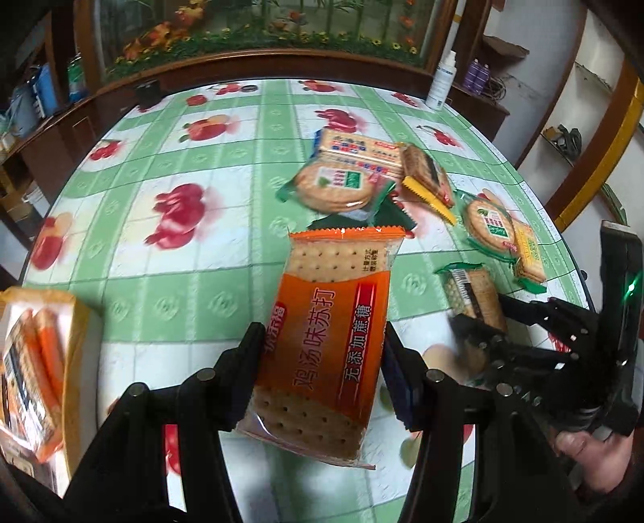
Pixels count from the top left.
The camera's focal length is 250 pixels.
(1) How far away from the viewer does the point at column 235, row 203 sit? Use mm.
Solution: about 223 millimetres
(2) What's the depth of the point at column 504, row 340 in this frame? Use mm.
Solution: about 125 millimetres
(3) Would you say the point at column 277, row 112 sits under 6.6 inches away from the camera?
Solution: no
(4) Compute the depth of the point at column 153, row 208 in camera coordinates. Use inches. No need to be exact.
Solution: about 8 inches
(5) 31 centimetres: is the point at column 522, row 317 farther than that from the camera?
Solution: no
